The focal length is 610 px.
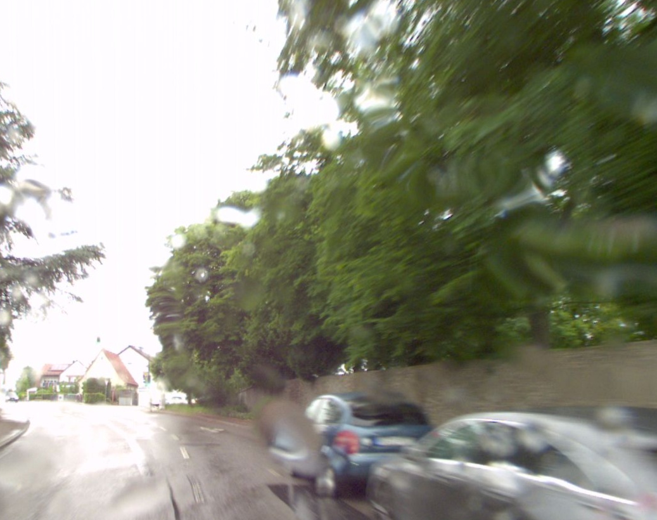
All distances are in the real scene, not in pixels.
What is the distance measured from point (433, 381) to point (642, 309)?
708 centimetres

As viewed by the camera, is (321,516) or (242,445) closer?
(321,516)

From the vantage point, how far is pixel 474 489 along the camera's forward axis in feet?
14.9

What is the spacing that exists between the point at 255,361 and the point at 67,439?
655 inches

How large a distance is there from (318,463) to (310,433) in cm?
69

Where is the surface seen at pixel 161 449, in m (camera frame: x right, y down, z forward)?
(-4.48, 4.91, 15.53)

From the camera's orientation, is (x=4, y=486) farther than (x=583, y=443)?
Yes

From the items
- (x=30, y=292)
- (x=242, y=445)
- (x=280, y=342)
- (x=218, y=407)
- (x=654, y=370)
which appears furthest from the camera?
(x=218, y=407)

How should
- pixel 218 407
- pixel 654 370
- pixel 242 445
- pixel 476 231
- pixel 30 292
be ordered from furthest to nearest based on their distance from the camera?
1. pixel 218 407
2. pixel 30 292
3. pixel 242 445
4. pixel 476 231
5. pixel 654 370

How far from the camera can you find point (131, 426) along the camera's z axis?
2601 cm

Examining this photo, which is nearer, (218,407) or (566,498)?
(566,498)

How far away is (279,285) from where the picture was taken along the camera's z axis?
2500cm

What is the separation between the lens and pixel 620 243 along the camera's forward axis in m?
9.47

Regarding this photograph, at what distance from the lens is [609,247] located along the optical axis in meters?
9.40

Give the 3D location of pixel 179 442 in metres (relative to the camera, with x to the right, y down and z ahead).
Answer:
(-4.47, 5.33, 17.61)

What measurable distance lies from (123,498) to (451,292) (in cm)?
745

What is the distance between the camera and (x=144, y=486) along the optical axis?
9083mm

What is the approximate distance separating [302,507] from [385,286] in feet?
20.8

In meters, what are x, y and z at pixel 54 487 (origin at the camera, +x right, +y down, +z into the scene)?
(-4.31, 3.49, 8.66)

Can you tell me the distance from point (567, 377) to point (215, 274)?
28.1 metres

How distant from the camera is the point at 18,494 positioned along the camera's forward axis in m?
8.03

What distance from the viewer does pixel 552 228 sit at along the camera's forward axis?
13.3 m

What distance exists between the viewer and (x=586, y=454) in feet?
12.6
